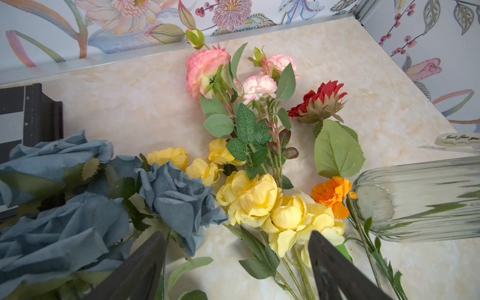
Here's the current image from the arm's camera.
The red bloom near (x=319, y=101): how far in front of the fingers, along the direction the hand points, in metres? 0.196
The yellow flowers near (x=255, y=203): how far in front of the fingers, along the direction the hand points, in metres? 0.069
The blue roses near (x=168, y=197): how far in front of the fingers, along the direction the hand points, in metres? 0.042
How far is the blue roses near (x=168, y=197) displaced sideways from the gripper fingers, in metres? 0.056 left
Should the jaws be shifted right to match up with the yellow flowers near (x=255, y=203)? Yes
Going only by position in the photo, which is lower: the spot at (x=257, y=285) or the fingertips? The spot at (x=257, y=285)
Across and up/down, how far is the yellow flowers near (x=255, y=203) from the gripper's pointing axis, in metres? 0.018 right, 0.041 down
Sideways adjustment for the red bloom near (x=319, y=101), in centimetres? 12.5 right
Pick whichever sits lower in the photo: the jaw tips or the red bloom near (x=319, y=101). The jaw tips
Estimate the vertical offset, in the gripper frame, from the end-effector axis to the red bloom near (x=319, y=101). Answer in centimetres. 2.9 up
